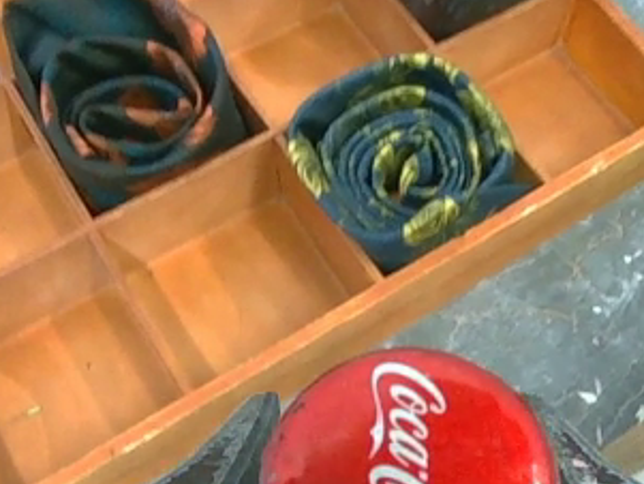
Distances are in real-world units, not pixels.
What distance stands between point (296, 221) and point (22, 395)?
13.7cm

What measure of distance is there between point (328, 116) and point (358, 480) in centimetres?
27.6

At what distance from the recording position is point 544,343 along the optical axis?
361 mm

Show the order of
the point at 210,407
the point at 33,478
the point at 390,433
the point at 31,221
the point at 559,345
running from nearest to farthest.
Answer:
the point at 390,433
the point at 210,407
the point at 33,478
the point at 559,345
the point at 31,221

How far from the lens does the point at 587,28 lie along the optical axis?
405 millimetres

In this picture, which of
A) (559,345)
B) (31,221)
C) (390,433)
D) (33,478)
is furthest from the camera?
(31,221)

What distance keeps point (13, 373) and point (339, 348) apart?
0.451 feet

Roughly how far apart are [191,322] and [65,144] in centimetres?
8.9

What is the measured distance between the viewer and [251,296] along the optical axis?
373 millimetres

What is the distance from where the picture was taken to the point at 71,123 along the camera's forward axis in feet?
1.189

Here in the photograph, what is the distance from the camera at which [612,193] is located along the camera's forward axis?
0.385 m

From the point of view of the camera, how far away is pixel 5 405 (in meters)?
0.353

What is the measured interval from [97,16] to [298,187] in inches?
4.38

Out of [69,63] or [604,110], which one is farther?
[604,110]

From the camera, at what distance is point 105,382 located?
1.169 ft

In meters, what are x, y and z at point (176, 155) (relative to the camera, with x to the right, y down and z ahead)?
(-0.055, -0.032, 0.330)

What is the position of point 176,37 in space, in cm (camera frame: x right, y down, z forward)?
(-6.0, -8.4, 36.3)

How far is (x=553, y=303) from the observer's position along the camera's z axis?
0.370m

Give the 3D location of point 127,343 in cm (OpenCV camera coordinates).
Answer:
(-8.2, 4.4, 36.4)

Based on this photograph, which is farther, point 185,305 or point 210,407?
point 185,305

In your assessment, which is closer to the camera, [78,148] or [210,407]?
[210,407]

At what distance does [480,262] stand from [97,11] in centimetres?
19.3

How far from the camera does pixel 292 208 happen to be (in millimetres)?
389
